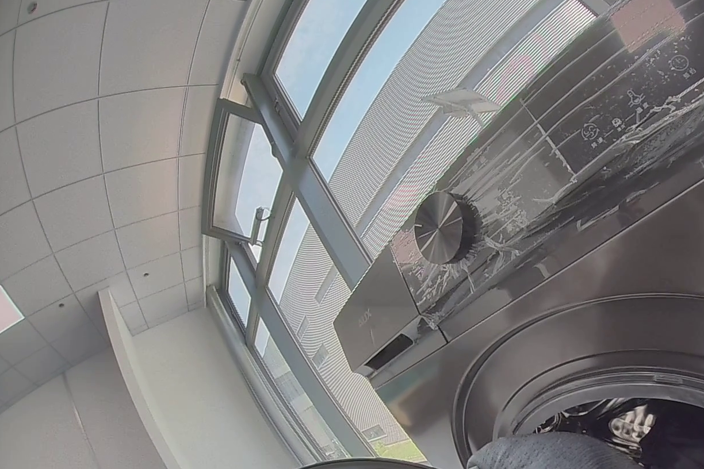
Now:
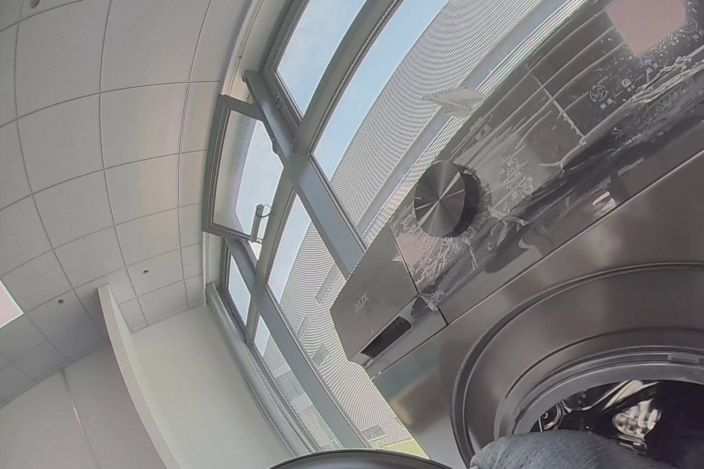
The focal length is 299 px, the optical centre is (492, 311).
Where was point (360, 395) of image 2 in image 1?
[361, 397]
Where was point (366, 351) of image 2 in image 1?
[369, 363]
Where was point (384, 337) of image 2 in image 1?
[387, 351]
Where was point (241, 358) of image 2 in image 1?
[242, 359]
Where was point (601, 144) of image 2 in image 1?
[591, 182]
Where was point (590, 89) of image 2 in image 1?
[582, 127]
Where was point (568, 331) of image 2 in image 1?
[562, 351]
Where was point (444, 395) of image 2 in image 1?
[444, 401]
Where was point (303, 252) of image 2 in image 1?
[302, 254]
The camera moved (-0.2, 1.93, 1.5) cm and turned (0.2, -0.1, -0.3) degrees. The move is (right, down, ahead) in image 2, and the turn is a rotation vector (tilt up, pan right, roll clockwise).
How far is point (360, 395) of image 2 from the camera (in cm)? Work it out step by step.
In image 1: (361, 397)
Lens distortion: too large to triangulate
Depth by eye ~ 206.4 cm
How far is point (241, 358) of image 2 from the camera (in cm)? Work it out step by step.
In image 1: (242, 359)
Lens distortion: too large to triangulate
Depth by eye ~ 289.5 cm
